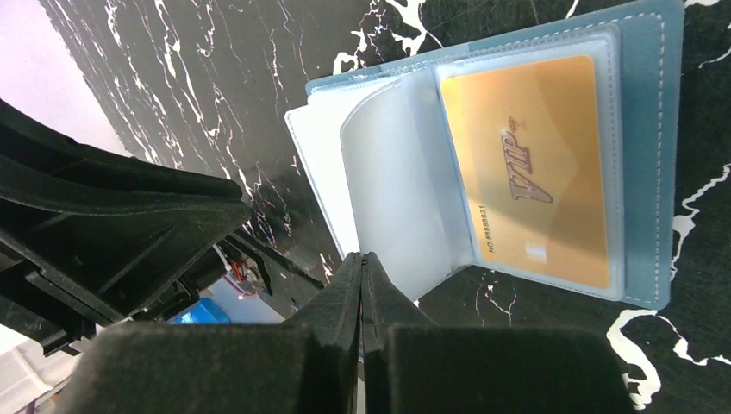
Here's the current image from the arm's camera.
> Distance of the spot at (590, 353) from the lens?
32 mm
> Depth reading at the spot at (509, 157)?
137 mm
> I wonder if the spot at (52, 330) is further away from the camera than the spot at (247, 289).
No
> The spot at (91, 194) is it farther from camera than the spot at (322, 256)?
No
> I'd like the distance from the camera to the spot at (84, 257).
163 mm
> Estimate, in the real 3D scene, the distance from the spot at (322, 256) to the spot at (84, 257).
181 mm
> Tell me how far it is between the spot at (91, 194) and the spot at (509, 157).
165 mm
